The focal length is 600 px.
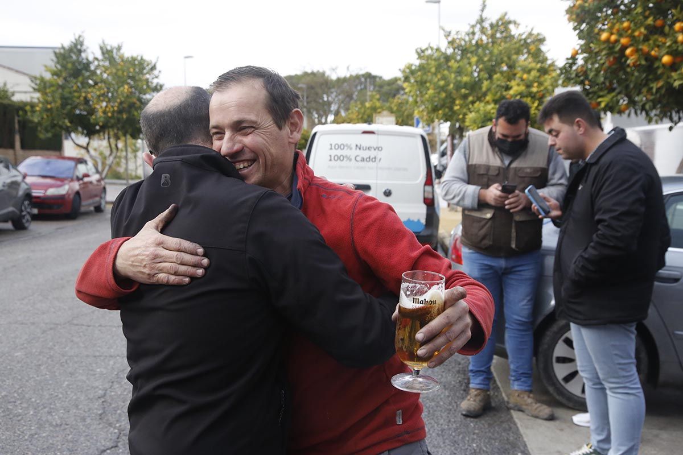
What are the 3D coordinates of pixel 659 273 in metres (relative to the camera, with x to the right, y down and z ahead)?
(2.06, 0.30, 3.90)

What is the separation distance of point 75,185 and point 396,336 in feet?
54.3

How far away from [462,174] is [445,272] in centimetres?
292

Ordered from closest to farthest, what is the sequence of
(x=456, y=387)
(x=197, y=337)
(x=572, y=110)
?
(x=197, y=337)
(x=572, y=110)
(x=456, y=387)

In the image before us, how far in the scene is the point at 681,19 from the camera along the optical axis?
4781 millimetres

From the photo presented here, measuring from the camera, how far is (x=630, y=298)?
301 cm

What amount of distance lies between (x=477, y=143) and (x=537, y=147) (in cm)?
42

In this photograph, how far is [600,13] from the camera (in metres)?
5.45

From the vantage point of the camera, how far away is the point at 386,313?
147 centimetres

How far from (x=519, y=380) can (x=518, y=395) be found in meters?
0.11

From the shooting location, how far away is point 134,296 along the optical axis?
1.43m

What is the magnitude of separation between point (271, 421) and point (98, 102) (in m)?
20.9

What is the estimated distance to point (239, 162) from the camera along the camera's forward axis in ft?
5.65

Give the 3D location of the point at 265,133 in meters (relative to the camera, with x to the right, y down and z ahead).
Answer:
(-0.21, -0.26, 1.69)

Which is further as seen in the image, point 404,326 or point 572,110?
point 572,110

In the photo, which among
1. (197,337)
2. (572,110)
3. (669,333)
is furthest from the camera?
(669,333)

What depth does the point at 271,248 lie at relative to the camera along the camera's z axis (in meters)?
1.29

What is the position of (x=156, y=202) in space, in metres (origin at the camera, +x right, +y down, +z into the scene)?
(-0.44, -0.06, 1.43)

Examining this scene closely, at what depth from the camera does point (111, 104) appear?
20.0m

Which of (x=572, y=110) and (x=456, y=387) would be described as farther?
(x=456, y=387)

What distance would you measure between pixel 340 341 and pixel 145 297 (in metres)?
0.46

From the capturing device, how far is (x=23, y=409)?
409cm

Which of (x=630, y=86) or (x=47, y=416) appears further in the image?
(x=630, y=86)
